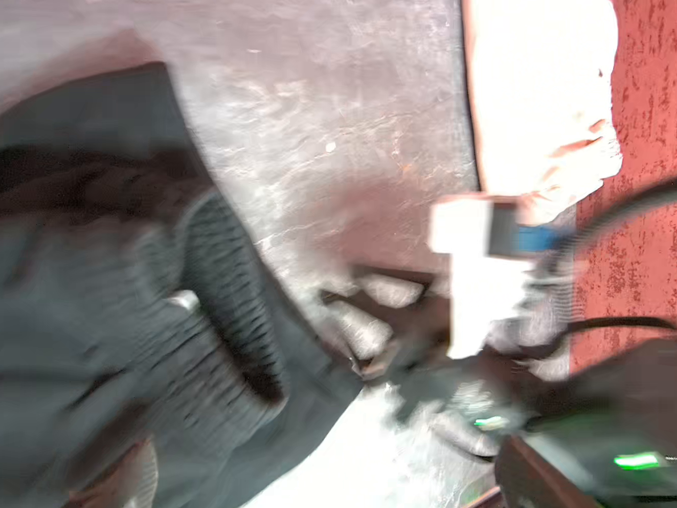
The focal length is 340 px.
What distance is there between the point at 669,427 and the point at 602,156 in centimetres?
45.8

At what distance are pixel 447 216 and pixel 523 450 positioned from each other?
0.447 feet

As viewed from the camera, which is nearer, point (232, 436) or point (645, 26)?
point (232, 436)

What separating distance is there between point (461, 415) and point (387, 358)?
59 mm

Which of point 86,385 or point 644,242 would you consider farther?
point 644,242

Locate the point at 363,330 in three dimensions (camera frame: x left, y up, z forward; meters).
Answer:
(-0.026, -0.075, 0.363)

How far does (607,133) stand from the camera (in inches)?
19.61

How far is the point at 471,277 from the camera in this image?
20.6 cm

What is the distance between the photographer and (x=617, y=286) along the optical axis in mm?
588

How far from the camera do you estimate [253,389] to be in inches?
8.86

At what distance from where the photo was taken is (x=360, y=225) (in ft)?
1.17

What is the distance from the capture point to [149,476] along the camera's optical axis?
0.292ft

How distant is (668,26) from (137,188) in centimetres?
73.1

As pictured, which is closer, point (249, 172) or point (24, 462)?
point (24, 462)

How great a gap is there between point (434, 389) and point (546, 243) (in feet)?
0.34

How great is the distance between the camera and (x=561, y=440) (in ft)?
0.59

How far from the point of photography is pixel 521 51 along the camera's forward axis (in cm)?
42.6

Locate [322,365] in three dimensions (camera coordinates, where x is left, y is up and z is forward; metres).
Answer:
(0.015, -0.097, 0.320)

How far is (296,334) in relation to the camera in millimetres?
303

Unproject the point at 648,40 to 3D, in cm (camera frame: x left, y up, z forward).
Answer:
(-46.7, 30.0, 54.1)

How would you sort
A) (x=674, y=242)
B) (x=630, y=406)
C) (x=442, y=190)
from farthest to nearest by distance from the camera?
(x=674, y=242), (x=442, y=190), (x=630, y=406)

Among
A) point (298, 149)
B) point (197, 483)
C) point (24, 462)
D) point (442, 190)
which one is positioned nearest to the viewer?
point (24, 462)

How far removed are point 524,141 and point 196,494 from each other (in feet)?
1.64
